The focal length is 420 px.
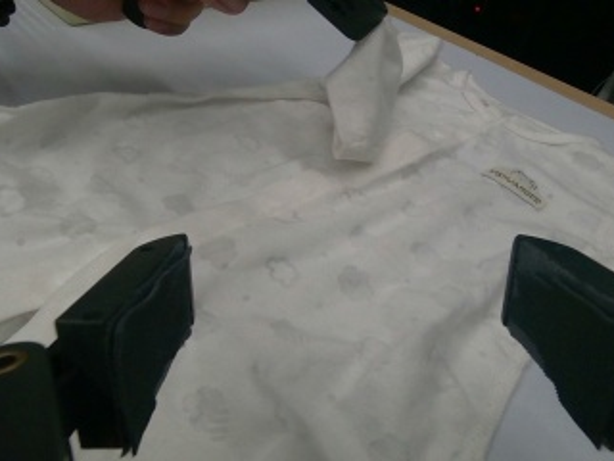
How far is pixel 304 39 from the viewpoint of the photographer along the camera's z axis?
39.3 cm

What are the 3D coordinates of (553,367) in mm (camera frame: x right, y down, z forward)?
(47, 26, 78)

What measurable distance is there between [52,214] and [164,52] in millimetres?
201

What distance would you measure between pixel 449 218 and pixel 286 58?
8.32 inches

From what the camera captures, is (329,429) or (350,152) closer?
(329,429)

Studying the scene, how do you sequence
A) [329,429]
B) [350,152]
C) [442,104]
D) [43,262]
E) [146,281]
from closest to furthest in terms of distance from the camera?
[146,281], [329,429], [43,262], [350,152], [442,104]

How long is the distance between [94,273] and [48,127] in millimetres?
118

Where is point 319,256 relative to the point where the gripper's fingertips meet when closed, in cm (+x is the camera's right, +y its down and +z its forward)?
(-0.4, 0.6, 8.3)

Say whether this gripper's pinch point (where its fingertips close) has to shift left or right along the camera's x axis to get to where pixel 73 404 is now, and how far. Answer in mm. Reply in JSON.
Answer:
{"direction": "left", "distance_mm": 46}

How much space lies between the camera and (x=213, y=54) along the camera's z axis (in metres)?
0.341

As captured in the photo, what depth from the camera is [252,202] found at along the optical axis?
0.209 m

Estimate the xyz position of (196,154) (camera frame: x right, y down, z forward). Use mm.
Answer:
(-63, -43, 239)

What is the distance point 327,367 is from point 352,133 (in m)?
0.137

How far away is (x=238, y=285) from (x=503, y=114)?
263mm

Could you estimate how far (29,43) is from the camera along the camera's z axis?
0.313 m

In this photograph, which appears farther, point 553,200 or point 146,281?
point 553,200

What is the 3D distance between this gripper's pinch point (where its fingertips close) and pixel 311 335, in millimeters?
64

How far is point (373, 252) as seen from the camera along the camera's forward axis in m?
0.202

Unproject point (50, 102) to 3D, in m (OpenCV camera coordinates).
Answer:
(-0.142, -0.071, 0.232)

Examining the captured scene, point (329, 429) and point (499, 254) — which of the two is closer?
point (329, 429)

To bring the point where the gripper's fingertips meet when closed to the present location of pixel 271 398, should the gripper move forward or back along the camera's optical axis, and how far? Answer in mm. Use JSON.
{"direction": "forward", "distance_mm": 31}

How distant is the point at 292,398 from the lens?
0.474 feet

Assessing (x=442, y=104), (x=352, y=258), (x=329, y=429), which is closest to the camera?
(x=329, y=429)

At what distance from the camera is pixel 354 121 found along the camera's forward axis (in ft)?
0.785

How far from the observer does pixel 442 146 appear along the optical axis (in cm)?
27.7

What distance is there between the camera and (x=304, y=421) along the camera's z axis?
0.140m

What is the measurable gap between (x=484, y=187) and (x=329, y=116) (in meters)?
0.114
